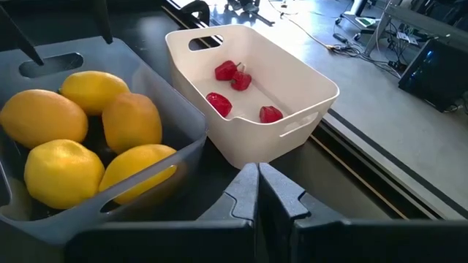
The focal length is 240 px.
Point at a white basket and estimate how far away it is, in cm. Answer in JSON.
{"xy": [289, 87], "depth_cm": 33.3}
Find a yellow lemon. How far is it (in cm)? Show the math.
Position in the image: (91, 88)
Opposite edges: (81, 106), (106, 73)
Apparent span = √((106 - 81)² + (106 - 73)²) = 41 px
Real span ≈ 4.4 cm
Distance from the camera = focal length × real span / apparent span = 240 × 4.4 / 41 = 25.8 cm
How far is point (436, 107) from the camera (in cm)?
211.0
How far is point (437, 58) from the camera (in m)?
2.02
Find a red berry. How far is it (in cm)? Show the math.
Position in the image: (216, 99)
Opposite edges: (209, 92), (229, 112)
Apparent span = √((229 - 209)² + (112 - 92)²) = 28 px
Real span ≈ 3.5 cm
Distance from the camera = focal length × real span / apparent span = 240 × 3.5 / 28 = 30.0 cm
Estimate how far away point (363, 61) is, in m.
2.58
